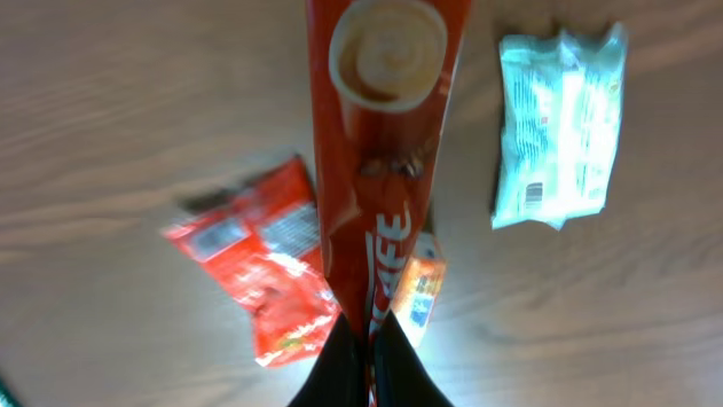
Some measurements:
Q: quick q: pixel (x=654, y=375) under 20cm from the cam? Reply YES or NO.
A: NO
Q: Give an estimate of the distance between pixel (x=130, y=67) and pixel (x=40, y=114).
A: About 8cm
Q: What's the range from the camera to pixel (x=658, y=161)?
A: About 29cm
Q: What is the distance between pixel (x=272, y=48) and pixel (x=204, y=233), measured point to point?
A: About 14cm
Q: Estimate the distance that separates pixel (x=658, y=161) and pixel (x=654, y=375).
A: About 22cm
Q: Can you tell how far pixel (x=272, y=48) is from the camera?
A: About 25cm
